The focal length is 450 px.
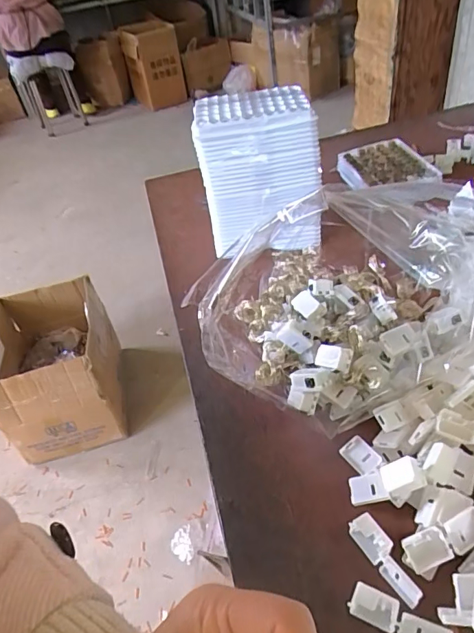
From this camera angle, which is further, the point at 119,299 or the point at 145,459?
the point at 119,299

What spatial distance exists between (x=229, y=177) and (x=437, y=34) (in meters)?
1.084

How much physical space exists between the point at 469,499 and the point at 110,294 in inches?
70.75

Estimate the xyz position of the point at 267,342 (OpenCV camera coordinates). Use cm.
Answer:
(2.6, 2.3, 39.2)

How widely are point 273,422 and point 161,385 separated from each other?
1064 millimetres

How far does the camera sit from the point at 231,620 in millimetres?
181

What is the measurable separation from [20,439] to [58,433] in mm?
90

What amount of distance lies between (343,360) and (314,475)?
89mm

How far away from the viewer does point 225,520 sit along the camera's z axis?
327 millimetres

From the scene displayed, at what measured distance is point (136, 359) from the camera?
150.9 centimetres

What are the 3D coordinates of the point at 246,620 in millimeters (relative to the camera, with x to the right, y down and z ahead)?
(4, 119, 178)

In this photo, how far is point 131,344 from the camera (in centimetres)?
162.8

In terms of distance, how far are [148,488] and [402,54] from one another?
1.336 m

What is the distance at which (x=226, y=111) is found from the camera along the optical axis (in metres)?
0.482

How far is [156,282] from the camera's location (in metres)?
1.853

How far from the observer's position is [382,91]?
132.4 cm

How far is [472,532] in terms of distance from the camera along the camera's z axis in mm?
285

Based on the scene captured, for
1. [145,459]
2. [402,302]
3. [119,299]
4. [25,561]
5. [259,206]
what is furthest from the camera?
[119,299]

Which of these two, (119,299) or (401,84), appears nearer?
(401,84)

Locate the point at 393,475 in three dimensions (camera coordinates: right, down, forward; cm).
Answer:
(10.6, 10.7, 30.4)

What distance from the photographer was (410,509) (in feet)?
1.029

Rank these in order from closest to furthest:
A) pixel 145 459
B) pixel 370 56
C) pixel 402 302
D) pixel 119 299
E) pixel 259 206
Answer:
pixel 402 302 < pixel 259 206 < pixel 145 459 < pixel 370 56 < pixel 119 299
